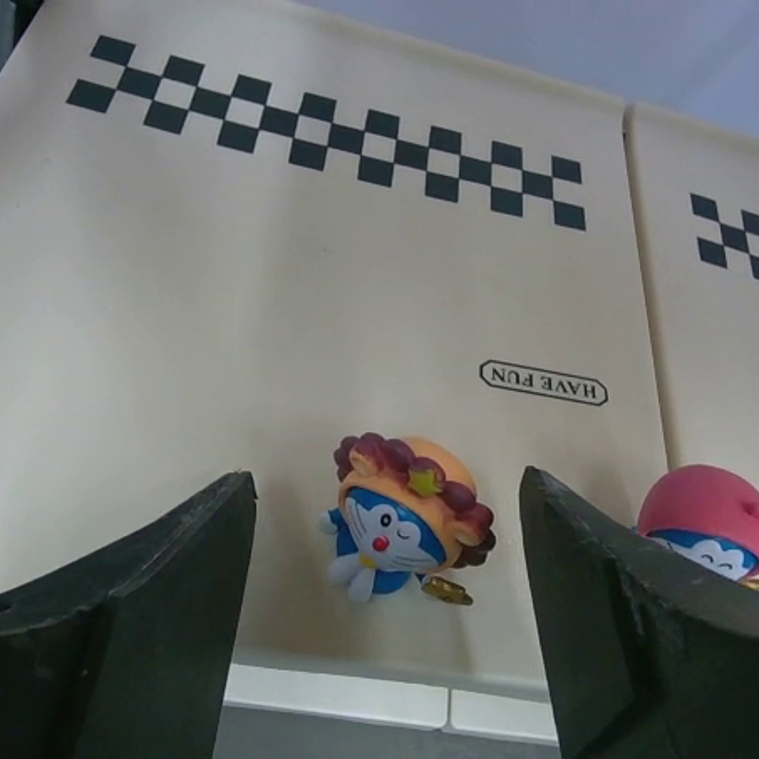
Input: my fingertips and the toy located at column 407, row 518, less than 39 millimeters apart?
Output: yep
